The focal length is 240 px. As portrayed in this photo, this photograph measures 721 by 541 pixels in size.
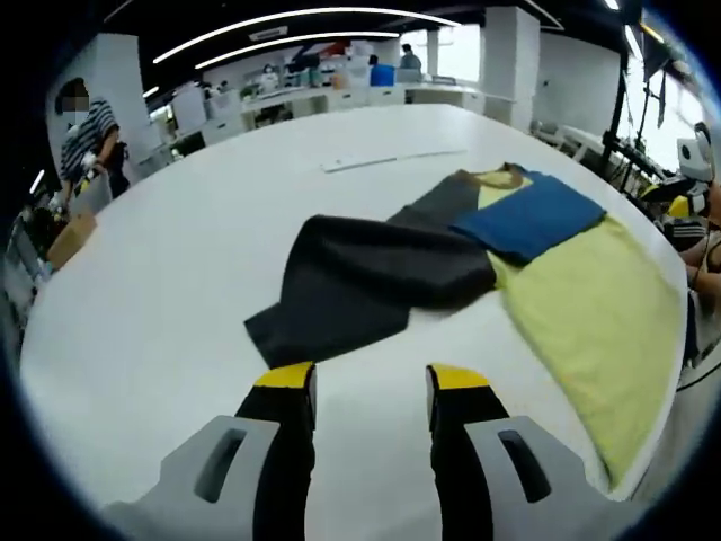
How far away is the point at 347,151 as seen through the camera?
0.417 m

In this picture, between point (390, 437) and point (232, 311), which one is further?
point (232, 311)

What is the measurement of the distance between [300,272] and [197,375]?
0.416 feet

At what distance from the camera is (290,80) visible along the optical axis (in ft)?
12.957

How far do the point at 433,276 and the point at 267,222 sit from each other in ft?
0.679

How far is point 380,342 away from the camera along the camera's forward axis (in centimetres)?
16.2

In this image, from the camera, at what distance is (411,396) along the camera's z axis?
0.440 ft

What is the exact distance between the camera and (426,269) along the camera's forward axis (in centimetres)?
18.1

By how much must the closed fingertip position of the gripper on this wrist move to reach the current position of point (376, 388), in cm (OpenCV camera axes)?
(0.7, 2.7, 1.5)

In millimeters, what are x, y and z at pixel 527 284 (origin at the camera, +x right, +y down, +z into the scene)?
(143, 16, 184)

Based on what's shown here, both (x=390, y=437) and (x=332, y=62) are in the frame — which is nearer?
(x=390, y=437)

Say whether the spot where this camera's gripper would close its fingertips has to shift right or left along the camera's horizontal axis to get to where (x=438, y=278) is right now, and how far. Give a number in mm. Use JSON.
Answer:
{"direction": "right", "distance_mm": 53}

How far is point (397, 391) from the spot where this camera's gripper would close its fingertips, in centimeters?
3.7

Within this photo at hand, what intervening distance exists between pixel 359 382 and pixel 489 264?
141 mm

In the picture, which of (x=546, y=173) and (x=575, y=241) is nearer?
(x=575, y=241)

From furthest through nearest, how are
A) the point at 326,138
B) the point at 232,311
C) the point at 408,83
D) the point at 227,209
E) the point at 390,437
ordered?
1. the point at 408,83
2. the point at 326,138
3. the point at 227,209
4. the point at 232,311
5. the point at 390,437

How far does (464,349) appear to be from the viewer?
15.3 centimetres

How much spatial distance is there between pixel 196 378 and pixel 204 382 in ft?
0.033

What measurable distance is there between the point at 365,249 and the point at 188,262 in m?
0.223

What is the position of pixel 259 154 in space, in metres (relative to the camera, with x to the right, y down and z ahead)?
(-0.255, -0.259, 0.468)

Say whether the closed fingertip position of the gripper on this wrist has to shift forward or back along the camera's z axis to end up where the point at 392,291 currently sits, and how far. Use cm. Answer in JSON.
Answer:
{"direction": "forward", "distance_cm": 5.4}

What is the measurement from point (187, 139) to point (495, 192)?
2.612 m

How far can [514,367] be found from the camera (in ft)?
0.454

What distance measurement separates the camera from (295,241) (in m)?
0.194

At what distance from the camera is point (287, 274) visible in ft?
0.612

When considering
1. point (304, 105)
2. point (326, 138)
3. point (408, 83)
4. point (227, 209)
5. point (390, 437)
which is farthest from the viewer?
point (304, 105)

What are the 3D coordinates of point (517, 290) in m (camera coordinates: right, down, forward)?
(0.128, 0.020, 0.180)
